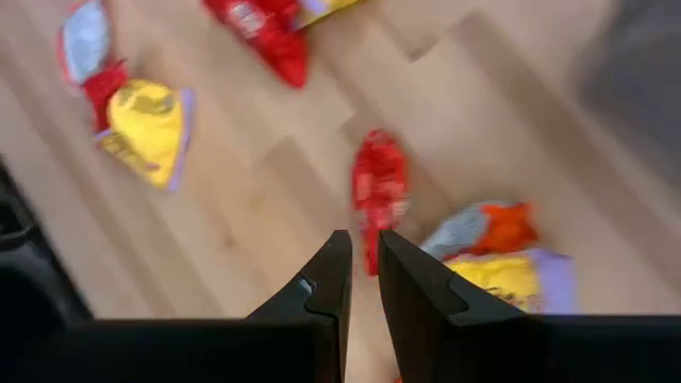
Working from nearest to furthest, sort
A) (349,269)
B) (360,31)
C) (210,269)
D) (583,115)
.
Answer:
(349,269) → (583,115) → (360,31) → (210,269)

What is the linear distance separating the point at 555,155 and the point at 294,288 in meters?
0.17

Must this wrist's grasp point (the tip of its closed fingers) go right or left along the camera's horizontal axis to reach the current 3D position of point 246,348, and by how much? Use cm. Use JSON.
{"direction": "left", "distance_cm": 2.0}

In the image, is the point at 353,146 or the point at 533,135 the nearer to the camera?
the point at 533,135

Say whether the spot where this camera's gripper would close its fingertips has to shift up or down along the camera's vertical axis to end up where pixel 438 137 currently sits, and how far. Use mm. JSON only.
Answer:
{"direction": "up", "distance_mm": 48}

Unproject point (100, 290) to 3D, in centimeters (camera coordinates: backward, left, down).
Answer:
(-32.2, 22.3, 9.5)

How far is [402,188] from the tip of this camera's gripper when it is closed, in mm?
91

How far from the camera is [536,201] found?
7.17 inches

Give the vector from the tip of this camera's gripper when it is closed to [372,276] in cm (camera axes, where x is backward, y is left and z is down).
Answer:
(-9.7, -1.0, 3.2)

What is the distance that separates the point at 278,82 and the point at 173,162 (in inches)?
4.16

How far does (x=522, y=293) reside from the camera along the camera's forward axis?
0.18 metres

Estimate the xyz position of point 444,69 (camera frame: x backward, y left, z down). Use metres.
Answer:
(-0.190, -0.058, -0.066)

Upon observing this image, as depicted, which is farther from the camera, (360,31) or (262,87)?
(262,87)

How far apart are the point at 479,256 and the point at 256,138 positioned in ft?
0.52

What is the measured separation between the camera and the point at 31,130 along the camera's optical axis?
32.8cm

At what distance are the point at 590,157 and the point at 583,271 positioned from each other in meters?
0.06

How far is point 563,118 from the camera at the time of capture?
6.81 inches

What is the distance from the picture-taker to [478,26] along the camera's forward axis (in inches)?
7.15

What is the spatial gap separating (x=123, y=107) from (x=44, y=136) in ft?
0.47

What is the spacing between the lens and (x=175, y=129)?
0.25 metres

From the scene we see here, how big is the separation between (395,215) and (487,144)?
0.207 feet

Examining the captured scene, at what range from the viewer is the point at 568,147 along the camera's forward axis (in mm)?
174

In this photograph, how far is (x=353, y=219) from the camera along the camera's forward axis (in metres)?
0.22

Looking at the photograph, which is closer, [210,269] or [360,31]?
[360,31]

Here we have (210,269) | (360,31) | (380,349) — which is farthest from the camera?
(210,269)

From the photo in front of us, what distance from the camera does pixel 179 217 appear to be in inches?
10.82

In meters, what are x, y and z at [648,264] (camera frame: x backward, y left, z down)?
(-0.168, -0.152, 0.036)
